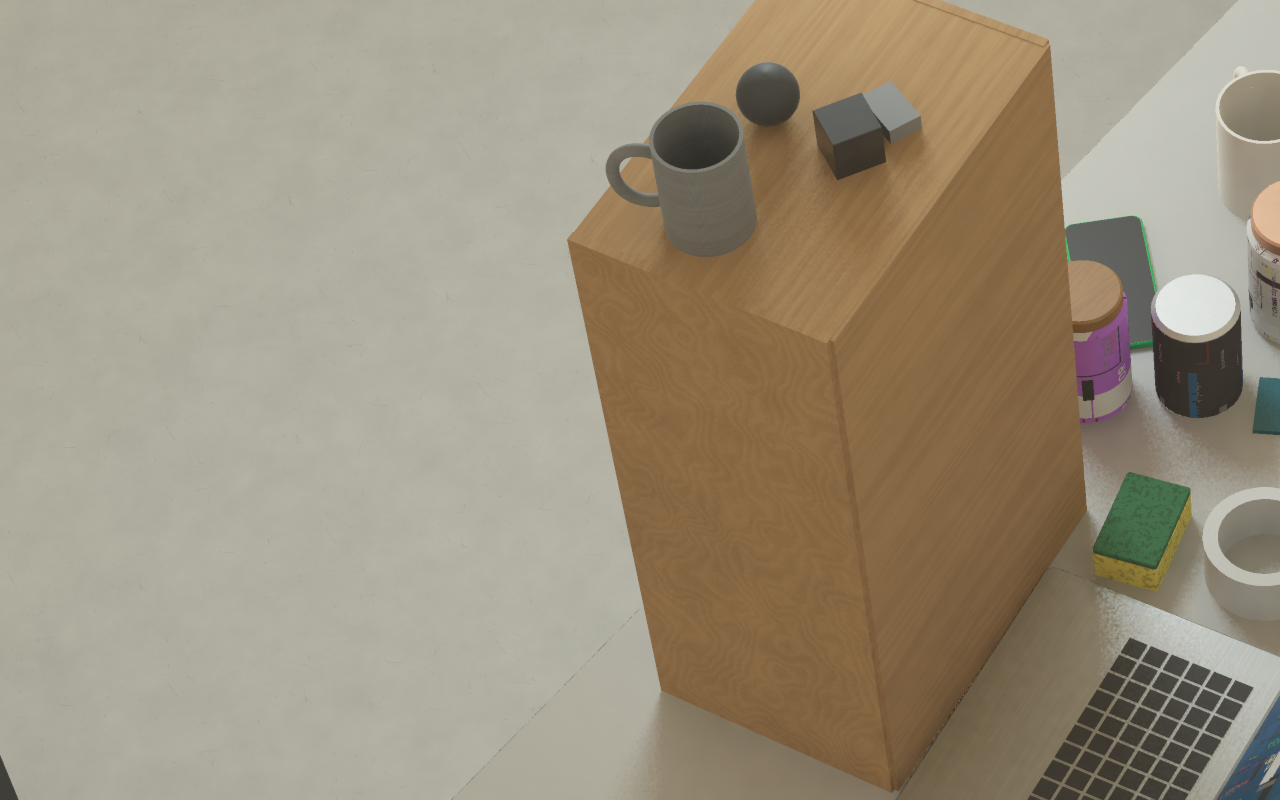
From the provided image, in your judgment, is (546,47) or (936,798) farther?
(546,47)

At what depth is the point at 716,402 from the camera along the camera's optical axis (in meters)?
3.376

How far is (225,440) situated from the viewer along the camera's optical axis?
5.136 m

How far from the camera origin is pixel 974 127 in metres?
3.343

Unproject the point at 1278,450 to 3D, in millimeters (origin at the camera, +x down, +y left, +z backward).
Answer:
(42, -535, -3840)

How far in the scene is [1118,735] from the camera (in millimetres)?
3667

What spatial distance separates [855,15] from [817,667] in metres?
0.523

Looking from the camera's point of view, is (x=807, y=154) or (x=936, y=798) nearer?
(x=807, y=154)

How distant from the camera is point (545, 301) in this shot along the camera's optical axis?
5.205 meters

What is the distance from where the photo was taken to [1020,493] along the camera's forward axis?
12.048 ft

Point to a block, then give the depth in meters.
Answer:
[893,112], 3.343 meters

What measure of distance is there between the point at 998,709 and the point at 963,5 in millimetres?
1860

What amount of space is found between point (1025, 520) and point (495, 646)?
130.4 cm

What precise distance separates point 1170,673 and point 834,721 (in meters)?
0.282

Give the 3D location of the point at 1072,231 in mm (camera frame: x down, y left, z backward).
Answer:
(-147, -378, -4007)

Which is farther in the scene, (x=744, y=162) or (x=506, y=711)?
(x=506, y=711)

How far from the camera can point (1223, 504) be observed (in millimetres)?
3753

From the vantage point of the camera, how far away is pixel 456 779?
4.809m
